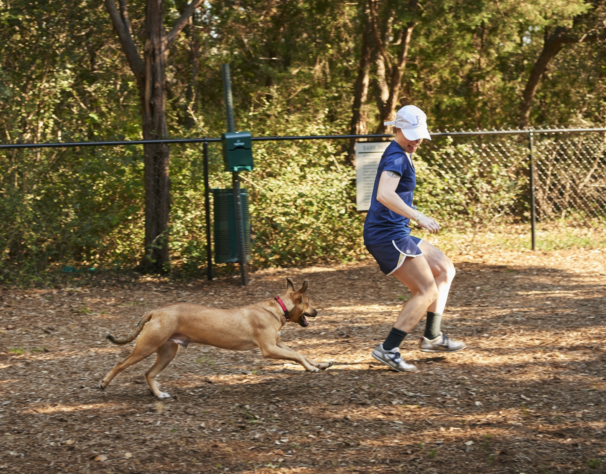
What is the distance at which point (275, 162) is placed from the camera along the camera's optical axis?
62.5 ft

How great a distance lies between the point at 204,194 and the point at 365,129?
233 inches

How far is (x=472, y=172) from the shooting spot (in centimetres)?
1936

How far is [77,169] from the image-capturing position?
17594 mm

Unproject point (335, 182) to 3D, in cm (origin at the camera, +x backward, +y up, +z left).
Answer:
(-1881, 86, -51)

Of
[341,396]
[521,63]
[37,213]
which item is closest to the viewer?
[341,396]

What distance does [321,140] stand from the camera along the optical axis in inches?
780

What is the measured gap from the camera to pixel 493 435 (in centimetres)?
723

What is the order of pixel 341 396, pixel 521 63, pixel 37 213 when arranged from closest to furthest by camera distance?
1. pixel 341 396
2. pixel 37 213
3. pixel 521 63

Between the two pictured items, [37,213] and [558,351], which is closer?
[558,351]

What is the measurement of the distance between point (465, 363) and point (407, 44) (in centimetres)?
1377

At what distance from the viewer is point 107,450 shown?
7.19 metres

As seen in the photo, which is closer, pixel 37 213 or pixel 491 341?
pixel 491 341

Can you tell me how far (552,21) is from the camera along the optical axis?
2281 centimetres

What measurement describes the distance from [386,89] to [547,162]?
158 inches

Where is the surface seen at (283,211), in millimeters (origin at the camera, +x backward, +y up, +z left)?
(-18469, 394, 295)

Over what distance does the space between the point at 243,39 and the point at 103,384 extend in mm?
20330

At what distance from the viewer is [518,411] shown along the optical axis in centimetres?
789

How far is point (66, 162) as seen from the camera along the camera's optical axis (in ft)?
58.0

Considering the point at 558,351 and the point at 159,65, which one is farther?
the point at 159,65

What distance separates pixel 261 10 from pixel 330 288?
1140cm

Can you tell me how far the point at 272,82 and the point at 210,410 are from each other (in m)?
20.6

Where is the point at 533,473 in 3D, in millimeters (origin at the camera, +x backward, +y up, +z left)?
(-6375, -1258, -1226)
